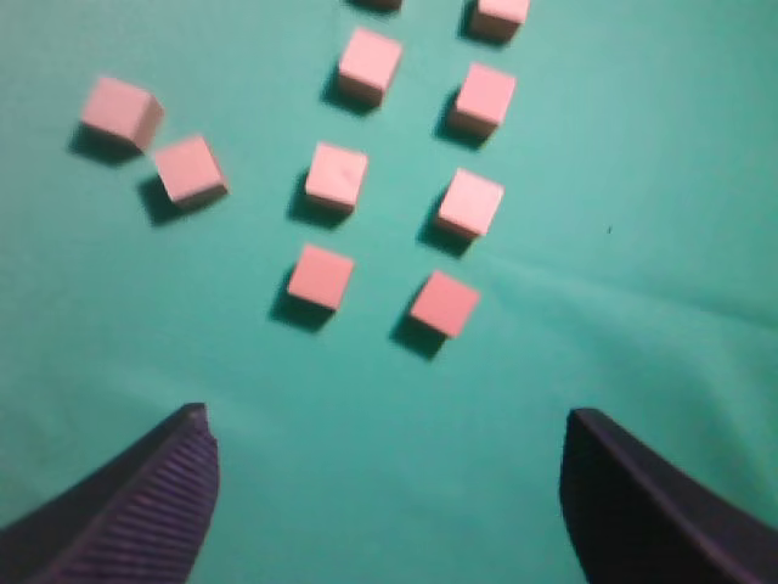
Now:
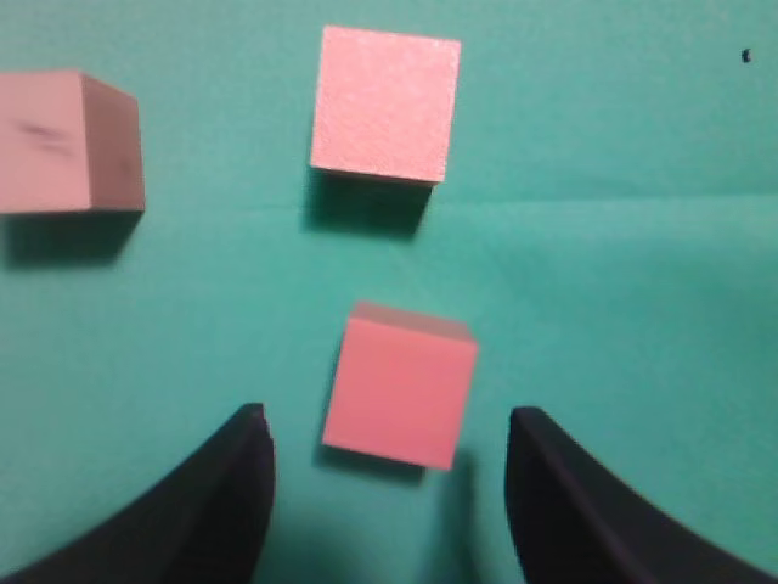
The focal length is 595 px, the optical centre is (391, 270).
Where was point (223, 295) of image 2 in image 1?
[375, 256]
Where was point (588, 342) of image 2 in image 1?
[519, 324]
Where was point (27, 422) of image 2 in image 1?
[274, 283]
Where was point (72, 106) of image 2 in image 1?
[363, 165]
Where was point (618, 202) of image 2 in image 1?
[545, 270]
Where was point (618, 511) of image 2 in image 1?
on the gripper
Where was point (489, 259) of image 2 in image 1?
[488, 276]
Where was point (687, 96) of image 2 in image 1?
[582, 239]
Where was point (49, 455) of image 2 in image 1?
[277, 300]
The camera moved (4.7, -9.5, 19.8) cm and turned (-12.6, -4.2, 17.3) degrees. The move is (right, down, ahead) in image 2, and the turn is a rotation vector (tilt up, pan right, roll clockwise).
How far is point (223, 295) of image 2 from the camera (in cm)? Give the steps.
Same point in image 1: (375, 256)
Lens distortion: small
With the camera's turn undone = (375, 256) rotated by (12.6, 4.2, -17.3) degrees = (395, 123)
Disparity in x = 395 - 223 = 172 px
Pixels from centre = 395 - 391 = 4 px
Depth = (focal length * move right - pixels from centre * move ahead) / disparity = (595 * 4.7 - 4 * 19.8) / 172 = (2796.5 - 79.2) / 172 = 2717.3 / 172 = 15.8 cm
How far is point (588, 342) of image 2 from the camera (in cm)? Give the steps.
Same point in image 1: (519, 324)
Lens distortion: small
With the camera's turn undone = (519, 324) rotated by (12.6, 4.2, -17.3) degrees = (557, 146)
Disparity in y = 146 - 342 = -196 px
Pixels from centre = 146 - 270 = -124 px
Depth = (focal length * move down - pixels from centre * move ahead) / disparity = (595 * (-9.5) - (-124) * 19.8) / (-196) = (-5652.5 - (-2455.2)) / (-196) = -3197.3 / (-196) = 16.3 cm
